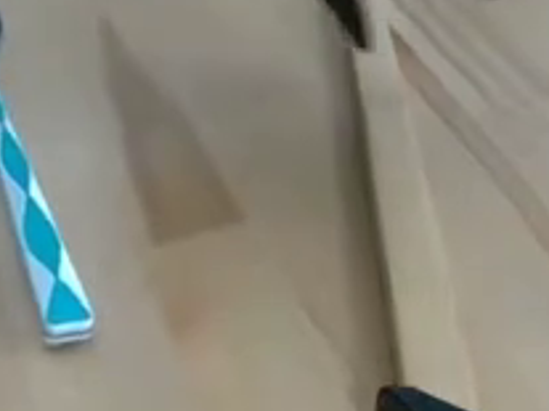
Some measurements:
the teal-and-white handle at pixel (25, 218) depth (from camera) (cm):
26
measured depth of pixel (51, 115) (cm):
30
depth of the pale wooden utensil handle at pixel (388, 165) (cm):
30
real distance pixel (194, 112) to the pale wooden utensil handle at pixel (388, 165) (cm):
7
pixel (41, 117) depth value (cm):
30
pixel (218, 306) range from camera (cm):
26
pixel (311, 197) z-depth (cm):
29
